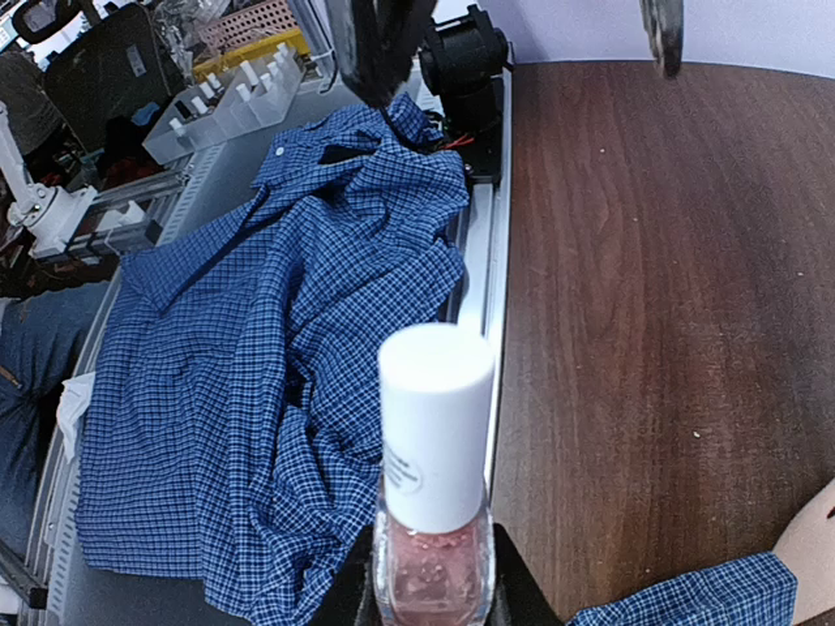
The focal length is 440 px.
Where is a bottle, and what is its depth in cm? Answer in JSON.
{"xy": [433, 566], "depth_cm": 6.2}
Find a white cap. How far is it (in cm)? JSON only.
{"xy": [436, 365], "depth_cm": 5.4}
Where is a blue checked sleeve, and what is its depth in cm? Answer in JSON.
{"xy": [752, 590], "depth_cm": 17.7}
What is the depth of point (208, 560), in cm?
28.1
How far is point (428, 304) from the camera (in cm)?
36.6
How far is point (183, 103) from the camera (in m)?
0.677
